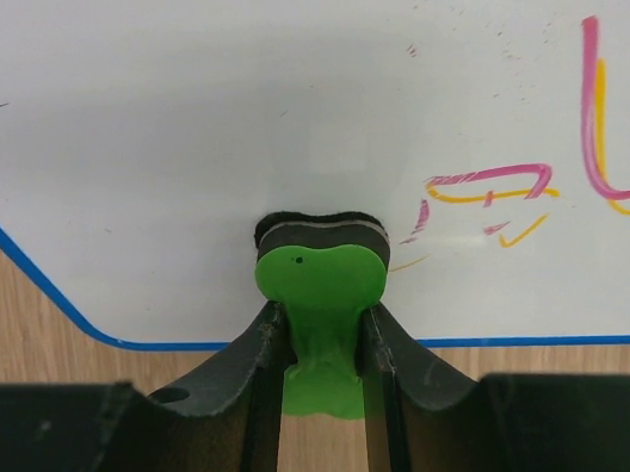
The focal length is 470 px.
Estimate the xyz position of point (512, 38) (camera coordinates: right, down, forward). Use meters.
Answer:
(0.046, -0.046, 0.108)

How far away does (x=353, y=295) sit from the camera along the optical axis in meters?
0.126

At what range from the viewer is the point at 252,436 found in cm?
7.5

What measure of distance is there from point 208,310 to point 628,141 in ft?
0.487

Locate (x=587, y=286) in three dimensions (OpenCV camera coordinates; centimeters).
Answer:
(9.6, 1.8, 15.9)

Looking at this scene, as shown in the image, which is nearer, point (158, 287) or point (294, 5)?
point (294, 5)

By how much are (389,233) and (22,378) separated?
203 mm

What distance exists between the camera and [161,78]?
126mm

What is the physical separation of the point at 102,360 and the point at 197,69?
0.536 feet

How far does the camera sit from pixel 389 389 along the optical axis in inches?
3.14

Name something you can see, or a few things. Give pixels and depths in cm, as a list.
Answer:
- green eraser [317, 273]: 12.4 cm
- whiteboard [196, 92]: 12.7 cm

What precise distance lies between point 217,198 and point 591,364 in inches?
6.91

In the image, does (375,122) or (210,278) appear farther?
(210,278)

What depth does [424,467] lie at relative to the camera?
5.6 centimetres

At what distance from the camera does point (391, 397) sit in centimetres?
7.7

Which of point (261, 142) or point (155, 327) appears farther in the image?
point (155, 327)

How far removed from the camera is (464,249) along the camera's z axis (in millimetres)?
149

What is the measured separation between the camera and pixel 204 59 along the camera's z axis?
12.2 centimetres
